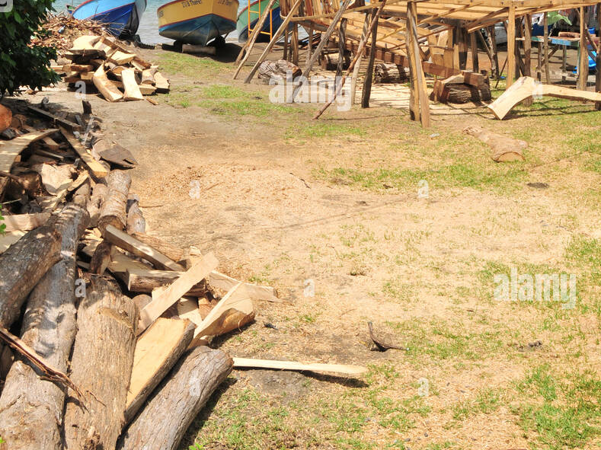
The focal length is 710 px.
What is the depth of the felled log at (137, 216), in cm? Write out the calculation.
Edge pixels: (134, 194), (137, 233)
Physical span ≈ 42.3 cm
Span in pixels = √((137 - 134)² + (233 - 194)²) = 39 px
Distance = focal length · physical span / span in pixels = 710 · 42.3 / 39 = 770.1 cm
